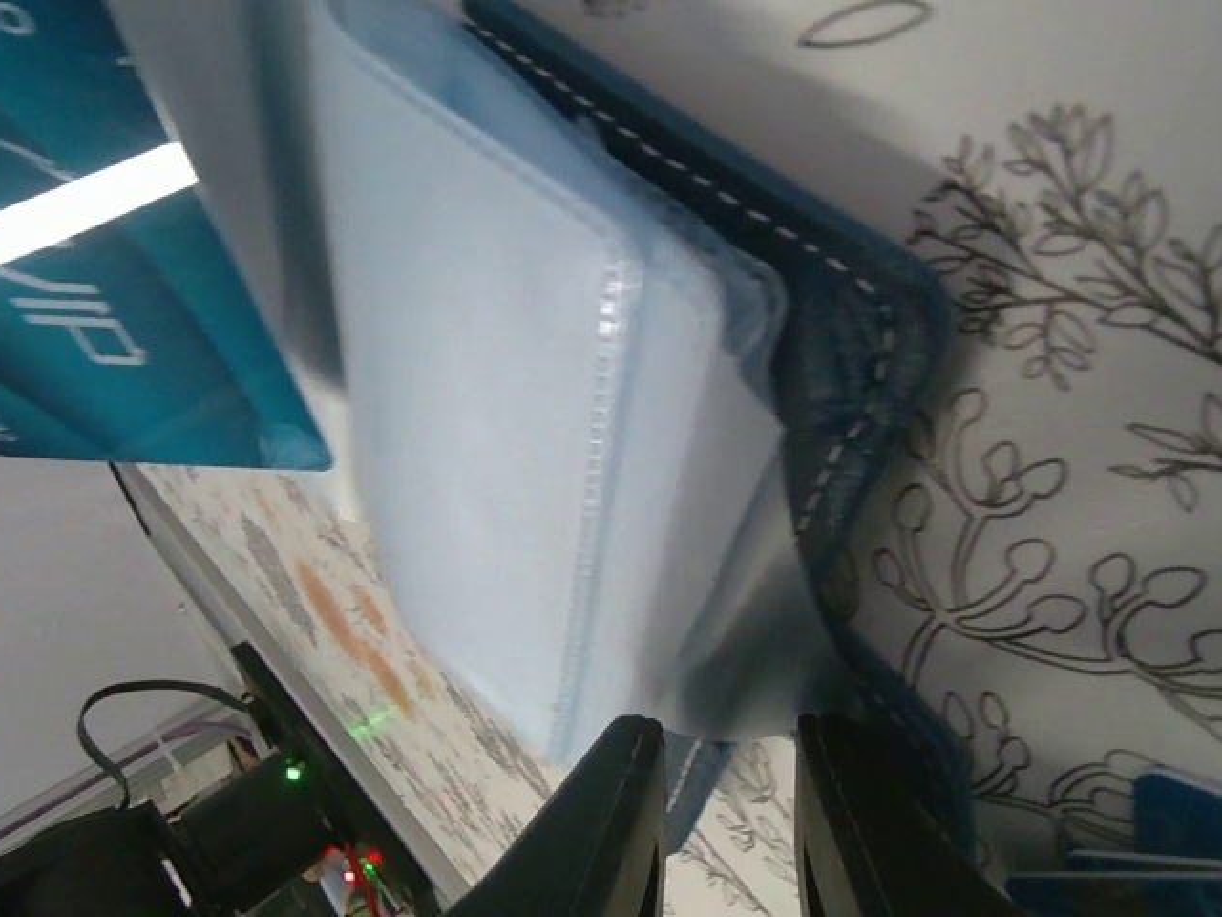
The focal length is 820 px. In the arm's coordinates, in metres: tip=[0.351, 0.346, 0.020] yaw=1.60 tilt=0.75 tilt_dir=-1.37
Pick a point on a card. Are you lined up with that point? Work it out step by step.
Card: pixel (1196, 820)
Where the gripper would land, going straight down: (742, 757)
Error right in the image ≈ 0.043 m
Error up in the image ≈ 0.018 m (measured parallel to the ground, though from here the point appears below the landing spot)
Image right, in the arm's axes = (cos(yaw), sin(yaw)) = (cos(1.60), sin(1.60)) = (-0.029, 1.000)
Image up, in the arm's axes = (-sin(yaw), cos(yaw)) = (-1.000, -0.029)
Move = error right * image right + error up * image up = 0.043 * (-0.029, 1.000) + 0.018 * (-1.000, -0.029) = (-0.019, 0.042) m
Goal = tip + move = (0.351, 0.346) + (-0.019, 0.042) = (0.332, 0.388) m
Length of the move = sqrt((-0.019)^2 + 0.042^2) = 0.046 m
Lined up (within 0.02 m)? 0.046 >= 0.02, so no
